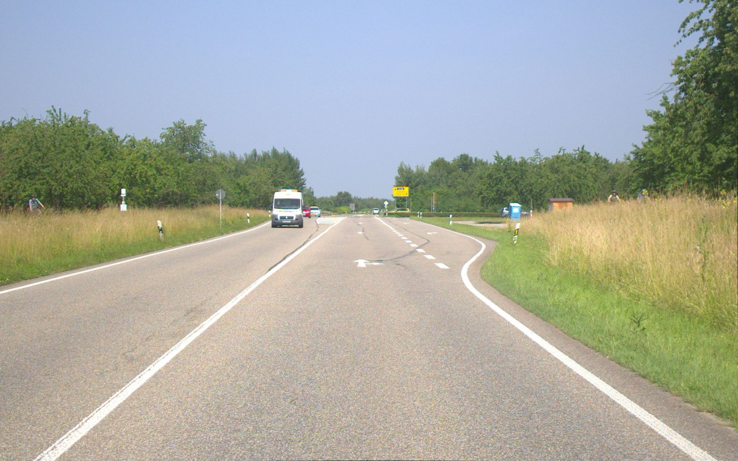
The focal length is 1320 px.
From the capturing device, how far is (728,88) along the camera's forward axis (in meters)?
43.4

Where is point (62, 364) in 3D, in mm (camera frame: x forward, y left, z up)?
(12454, 2875, -1304)

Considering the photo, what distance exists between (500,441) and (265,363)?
448 cm

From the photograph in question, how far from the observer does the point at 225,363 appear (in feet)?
41.3

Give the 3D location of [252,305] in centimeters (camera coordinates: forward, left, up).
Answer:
(1960, 170, -118)

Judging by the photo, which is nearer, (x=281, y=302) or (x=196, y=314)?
(x=196, y=314)

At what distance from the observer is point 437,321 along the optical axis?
57.2 ft

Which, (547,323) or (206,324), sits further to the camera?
(547,323)

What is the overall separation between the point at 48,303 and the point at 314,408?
420 inches

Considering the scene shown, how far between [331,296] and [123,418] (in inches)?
492

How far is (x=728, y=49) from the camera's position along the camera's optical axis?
42.9m

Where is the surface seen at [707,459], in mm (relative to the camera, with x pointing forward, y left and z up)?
(8113, -2100, -1431)

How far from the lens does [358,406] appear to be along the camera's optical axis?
397 inches

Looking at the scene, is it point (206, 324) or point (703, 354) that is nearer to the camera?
point (703, 354)

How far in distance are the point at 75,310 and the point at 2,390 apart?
7717 millimetres

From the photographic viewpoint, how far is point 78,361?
12.7m

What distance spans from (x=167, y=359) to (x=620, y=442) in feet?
18.3

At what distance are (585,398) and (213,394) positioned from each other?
3.02m

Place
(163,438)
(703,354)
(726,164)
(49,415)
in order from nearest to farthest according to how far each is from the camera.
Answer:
(163,438) < (49,415) < (703,354) < (726,164)

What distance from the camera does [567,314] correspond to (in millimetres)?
17641

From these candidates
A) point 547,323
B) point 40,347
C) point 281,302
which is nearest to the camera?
point 40,347

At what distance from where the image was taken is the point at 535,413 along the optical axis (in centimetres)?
989

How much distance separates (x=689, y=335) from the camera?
1547cm
